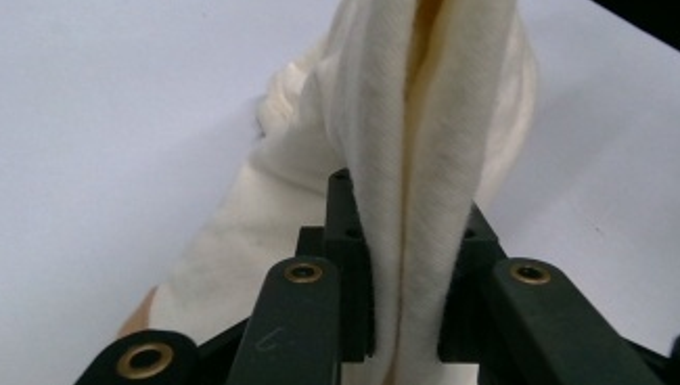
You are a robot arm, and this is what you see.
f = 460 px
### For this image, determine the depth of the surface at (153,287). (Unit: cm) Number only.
14.8

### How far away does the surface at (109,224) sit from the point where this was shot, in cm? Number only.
16.0

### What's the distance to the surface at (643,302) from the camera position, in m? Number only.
0.193

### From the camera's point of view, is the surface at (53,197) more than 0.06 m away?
yes

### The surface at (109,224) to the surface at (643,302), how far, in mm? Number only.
219

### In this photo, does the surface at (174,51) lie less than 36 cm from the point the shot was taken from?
yes

